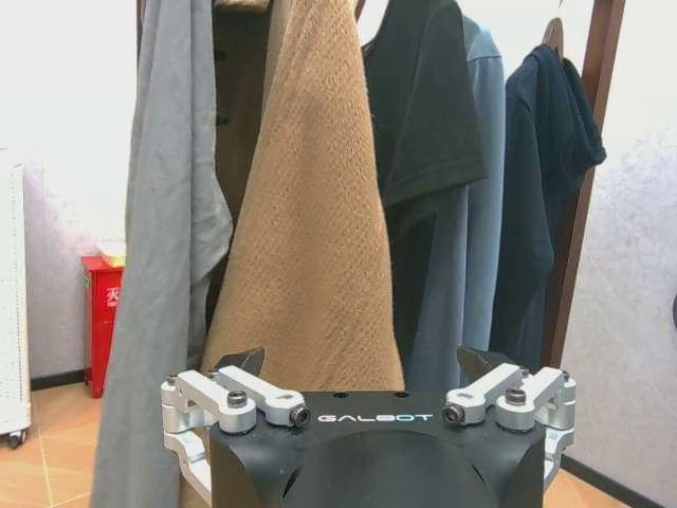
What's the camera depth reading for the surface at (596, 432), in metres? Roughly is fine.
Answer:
about 1.5 m
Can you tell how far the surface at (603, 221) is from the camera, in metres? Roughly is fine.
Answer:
about 1.4 m
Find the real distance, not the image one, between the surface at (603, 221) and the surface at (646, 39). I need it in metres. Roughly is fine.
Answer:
about 0.6 m
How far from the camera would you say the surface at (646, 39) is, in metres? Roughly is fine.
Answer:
about 1.3 m
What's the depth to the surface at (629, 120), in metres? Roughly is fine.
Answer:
about 1.3 m
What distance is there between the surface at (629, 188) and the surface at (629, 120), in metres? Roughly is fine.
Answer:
about 0.2 m
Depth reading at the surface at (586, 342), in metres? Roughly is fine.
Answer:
about 1.5 m
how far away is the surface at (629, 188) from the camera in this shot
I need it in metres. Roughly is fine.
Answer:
about 1.3 m
